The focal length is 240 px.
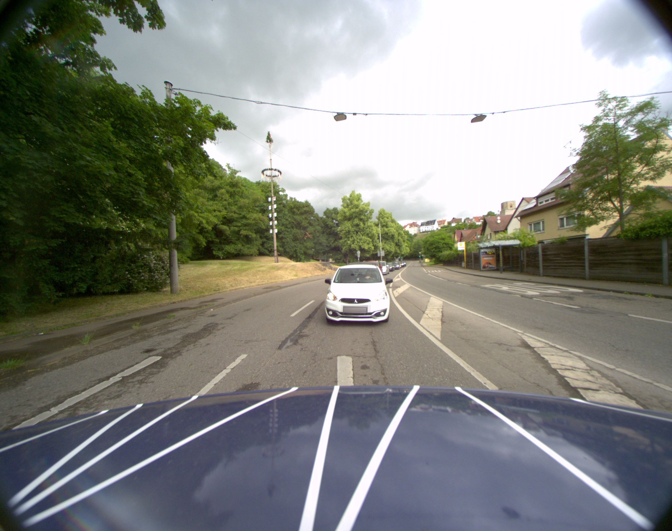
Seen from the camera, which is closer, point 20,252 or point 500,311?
point 20,252

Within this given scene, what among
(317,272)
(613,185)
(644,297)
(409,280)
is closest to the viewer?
(644,297)

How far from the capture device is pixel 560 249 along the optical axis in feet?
44.2

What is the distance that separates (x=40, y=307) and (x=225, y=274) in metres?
12.9

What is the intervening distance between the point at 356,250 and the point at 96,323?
4052 cm

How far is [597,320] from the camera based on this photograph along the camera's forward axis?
610 cm

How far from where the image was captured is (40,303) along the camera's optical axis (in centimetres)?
647

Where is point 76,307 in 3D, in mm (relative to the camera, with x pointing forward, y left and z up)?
(8626, 9551, -1422)

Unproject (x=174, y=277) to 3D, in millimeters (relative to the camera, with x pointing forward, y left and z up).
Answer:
(10772, 7419, -438)

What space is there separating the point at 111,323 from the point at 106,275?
84.6 inches

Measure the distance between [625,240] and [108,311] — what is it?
20390mm

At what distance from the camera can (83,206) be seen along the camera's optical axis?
6208 millimetres

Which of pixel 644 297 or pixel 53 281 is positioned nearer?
pixel 53 281

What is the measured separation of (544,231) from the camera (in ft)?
90.9

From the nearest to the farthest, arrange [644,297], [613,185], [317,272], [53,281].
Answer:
[53,281]
[644,297]
[613,185]
[317,272]

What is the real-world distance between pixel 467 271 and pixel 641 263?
1434 centimetres

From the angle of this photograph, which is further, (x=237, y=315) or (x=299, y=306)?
(x=299, y=306)

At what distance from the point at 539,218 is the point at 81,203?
124 feet

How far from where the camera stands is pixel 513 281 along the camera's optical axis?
14571mm

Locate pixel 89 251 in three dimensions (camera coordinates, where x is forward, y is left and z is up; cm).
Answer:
(699, 733, 50)

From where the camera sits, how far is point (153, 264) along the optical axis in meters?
11.5

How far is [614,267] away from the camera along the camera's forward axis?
10691 millimetres

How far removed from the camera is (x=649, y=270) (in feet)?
30.8
